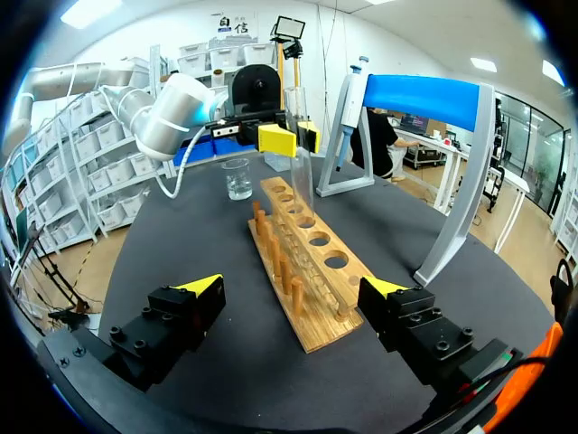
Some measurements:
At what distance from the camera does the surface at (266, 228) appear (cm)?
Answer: Approximately 21.9 cm
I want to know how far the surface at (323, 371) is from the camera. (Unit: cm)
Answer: Approximately 13.5 cm
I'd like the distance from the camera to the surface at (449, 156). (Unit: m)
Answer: Approximately 1.182 m
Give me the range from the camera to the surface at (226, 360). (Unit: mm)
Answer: Approximately 145 mm
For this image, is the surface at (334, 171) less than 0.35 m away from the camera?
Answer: Nope
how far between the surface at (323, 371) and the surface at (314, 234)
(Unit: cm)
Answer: Approximately 14.3 cm
